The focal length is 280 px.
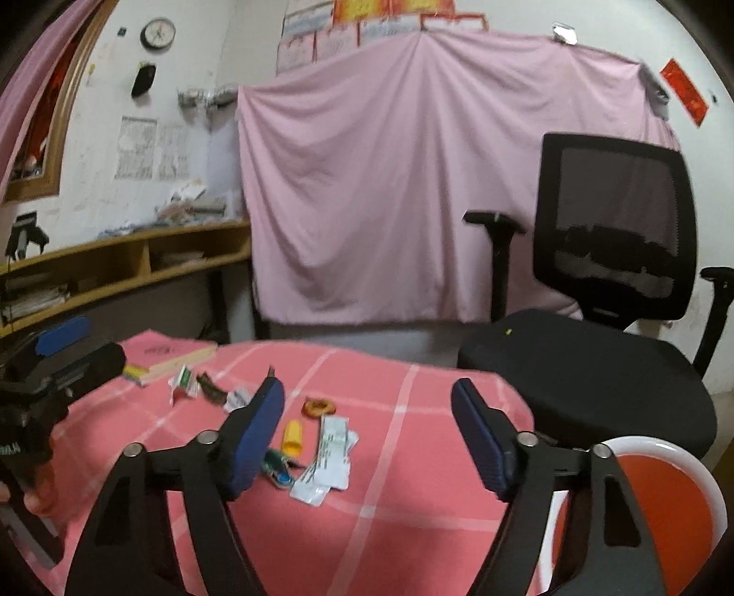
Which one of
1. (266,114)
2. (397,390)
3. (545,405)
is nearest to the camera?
(397,390)

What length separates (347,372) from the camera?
0.301 m

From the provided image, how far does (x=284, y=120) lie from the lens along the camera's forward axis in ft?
3.094

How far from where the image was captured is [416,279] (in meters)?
0.966

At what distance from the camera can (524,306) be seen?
0.843m

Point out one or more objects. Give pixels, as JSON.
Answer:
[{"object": "orange ring", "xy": [319, 406]}]

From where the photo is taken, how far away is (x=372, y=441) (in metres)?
0.203

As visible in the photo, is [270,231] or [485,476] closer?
[485,476]

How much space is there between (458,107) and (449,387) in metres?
0.937

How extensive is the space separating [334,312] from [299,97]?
913mm

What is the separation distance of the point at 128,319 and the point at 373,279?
1.020 meters

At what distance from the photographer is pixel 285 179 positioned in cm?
101.8

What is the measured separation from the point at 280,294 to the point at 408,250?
54.1 cm

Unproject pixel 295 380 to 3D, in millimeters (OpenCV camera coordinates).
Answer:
(-74, 80, 291)

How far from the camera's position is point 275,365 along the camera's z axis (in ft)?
1.068

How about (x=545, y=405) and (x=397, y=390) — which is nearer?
(x=397, y=390)

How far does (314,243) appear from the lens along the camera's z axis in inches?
40.92

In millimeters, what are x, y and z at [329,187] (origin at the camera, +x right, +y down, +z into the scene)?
(-131, -443, 986)
